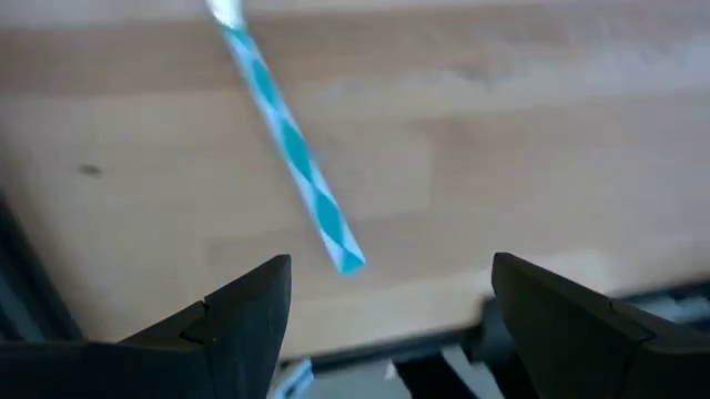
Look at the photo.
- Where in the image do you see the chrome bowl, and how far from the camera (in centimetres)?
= no chrome bowl in this image
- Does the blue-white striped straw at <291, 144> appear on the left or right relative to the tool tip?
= left
